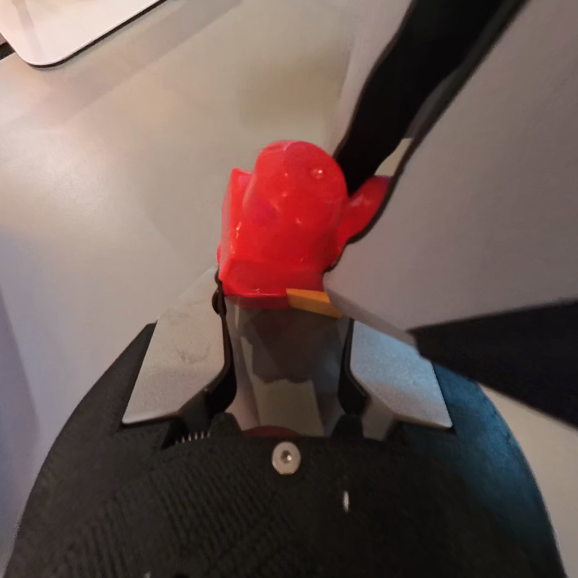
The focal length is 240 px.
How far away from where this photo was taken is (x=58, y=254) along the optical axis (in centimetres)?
16.9

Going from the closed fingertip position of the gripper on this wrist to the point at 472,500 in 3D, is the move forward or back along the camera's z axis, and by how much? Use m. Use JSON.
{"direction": "back", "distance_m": 0.106}

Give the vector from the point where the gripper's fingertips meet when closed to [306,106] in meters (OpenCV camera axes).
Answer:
(0.014, -0.128, 0.036)

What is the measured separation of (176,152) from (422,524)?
0.758 feet

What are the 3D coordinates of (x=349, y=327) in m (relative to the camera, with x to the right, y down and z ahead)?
(0.024, 0.015, 0.095)

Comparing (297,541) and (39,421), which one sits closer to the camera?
(297,541)

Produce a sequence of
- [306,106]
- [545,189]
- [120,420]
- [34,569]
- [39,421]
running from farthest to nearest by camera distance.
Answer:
[306,106], [39,421], [120,420], [34,569], [545,189]

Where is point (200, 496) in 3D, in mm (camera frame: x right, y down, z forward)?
(-16, 38, 44)

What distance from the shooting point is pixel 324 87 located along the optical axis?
0.633ft

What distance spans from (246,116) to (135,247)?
131 mm

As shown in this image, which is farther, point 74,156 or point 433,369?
point 74,156

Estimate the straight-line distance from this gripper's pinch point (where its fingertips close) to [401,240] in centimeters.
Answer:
11.7

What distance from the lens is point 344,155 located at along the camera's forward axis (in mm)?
71

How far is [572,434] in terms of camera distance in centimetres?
12.5

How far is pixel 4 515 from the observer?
0.130 metres

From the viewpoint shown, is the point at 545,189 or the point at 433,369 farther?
the point at 433,369

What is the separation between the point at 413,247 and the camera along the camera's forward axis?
34mm

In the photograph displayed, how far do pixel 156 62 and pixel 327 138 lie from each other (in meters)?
0.168

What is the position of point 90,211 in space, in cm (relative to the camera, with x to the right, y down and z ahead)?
(-14.4, -5.6, 17.6)

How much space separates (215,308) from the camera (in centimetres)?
10.1

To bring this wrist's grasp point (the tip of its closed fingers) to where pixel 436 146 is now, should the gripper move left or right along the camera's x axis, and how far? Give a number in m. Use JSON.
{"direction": "right", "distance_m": 0.018}

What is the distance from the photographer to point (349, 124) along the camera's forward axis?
62 millimetres

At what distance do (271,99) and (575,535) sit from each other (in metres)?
0.316

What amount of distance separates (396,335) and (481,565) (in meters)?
0.037

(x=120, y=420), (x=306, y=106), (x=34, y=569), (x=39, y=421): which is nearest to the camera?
(x=34, y=569)

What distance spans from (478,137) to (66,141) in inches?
10.95

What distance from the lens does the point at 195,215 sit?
17.0 cm
